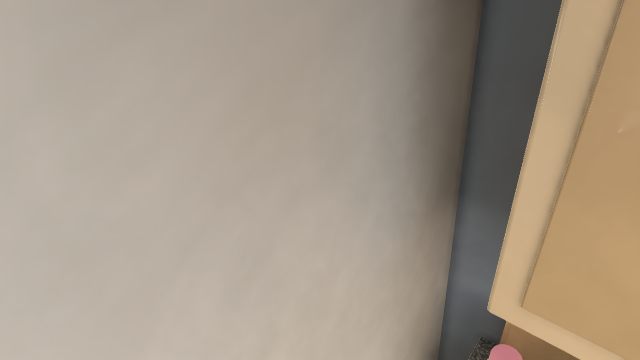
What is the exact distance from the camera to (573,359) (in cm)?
123.2

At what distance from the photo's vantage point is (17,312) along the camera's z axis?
1.159 ft

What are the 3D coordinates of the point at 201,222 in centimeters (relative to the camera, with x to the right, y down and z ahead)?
(-14.2, 5.1, 48.1)

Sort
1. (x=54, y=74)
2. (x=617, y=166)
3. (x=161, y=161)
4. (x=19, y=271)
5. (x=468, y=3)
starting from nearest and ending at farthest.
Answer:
1. (x=54, y=74)
2. (x=19, y=271)
3. (x=161, y=161)
4. (x=617, y=166)
5. (x=468, y=3)

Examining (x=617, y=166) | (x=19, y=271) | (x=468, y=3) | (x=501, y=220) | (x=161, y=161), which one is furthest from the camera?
(x=501, y=220)

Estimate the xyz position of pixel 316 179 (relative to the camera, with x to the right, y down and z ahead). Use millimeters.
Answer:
(-6, -1, 635)

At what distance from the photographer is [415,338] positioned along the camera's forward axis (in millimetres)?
1462

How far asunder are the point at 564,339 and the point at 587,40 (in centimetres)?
56.8

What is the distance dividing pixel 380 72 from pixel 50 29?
483mm

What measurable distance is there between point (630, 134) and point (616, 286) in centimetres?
26.5

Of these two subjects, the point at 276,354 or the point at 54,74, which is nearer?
the point at 54,74

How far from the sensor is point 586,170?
54.6 centimetres

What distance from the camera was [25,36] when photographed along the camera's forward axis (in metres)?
0.291

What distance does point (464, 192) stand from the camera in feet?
4.061

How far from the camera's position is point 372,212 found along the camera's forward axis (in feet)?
2.725

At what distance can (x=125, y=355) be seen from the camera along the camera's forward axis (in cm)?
46.2

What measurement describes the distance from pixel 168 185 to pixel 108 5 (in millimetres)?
180

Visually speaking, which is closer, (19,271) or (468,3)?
(19,271)

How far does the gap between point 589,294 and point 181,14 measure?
0.720m

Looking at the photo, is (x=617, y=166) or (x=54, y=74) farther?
(x=617, y=166)

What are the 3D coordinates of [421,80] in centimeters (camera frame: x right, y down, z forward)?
(20.1, -19.7, 79.7)

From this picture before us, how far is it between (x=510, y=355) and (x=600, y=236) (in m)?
0.777

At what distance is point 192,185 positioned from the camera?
452 mm
